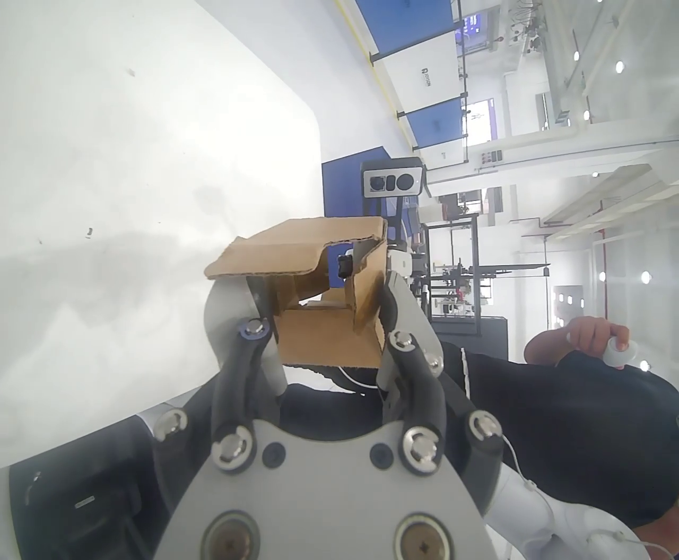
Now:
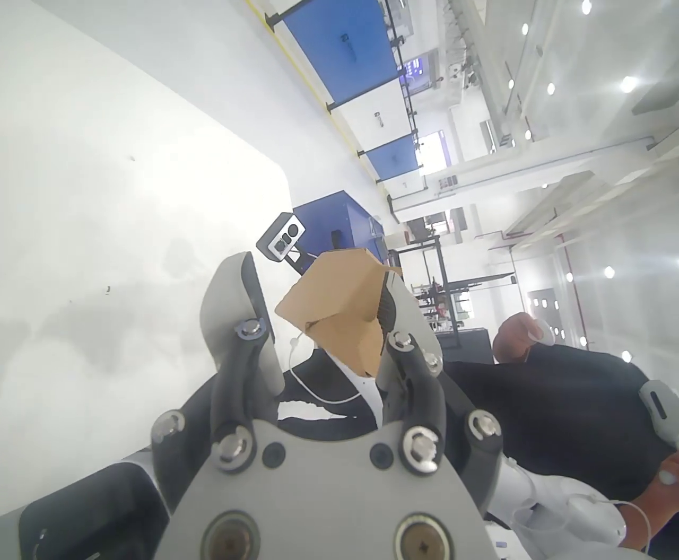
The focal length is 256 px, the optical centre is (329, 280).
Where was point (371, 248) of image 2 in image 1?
[404, 219]
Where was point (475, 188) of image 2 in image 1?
[519, 167]
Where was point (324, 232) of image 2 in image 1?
[355, 194]
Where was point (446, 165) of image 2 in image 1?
[491, 138]
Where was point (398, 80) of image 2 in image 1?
[453, 36]
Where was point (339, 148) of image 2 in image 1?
[378, 105]
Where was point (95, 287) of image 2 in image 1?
[77, 231]
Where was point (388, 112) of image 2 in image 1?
[437, 70]
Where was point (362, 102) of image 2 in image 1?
[409, 55]
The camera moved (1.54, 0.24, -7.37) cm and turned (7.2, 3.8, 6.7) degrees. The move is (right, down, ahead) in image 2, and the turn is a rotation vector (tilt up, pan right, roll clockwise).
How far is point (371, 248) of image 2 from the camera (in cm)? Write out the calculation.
Same point in image 1: (404, 219)
Lens distortion: small
Without the rotation = (404, 219) rotated by (-7.2, -3.8, -6.7) degrees = (379, 246)
Disparity in x = 379 - 371 = 8 px, too small to triangulate
Estimated depth ≈ 114.7 cm
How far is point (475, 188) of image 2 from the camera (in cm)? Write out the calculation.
Same point in image 1: (519, 167)
Lens distortion: too large to triangulate
Estimated depth ≈ 526.7 cm
